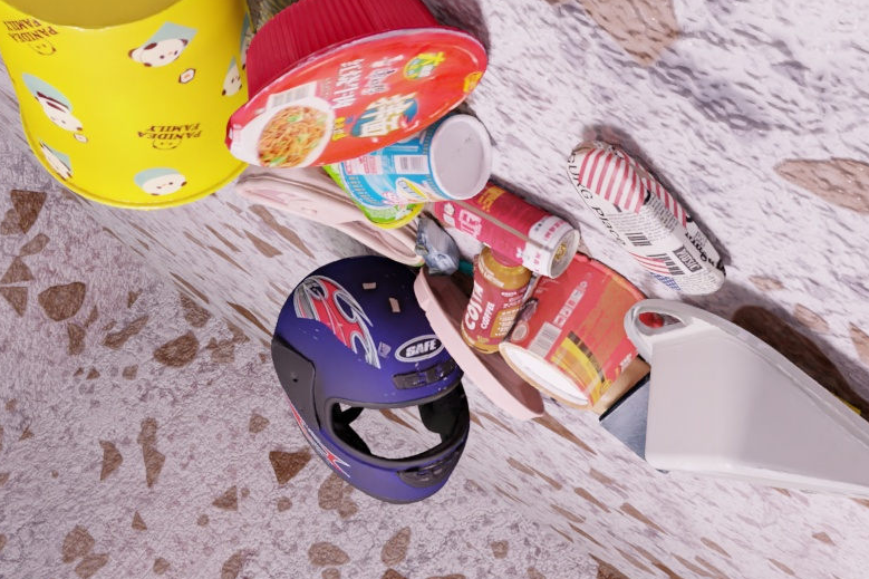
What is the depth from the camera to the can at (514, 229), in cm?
93.5
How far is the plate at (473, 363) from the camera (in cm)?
123.0
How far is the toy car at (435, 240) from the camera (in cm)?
115.7
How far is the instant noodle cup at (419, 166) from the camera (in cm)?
87.8
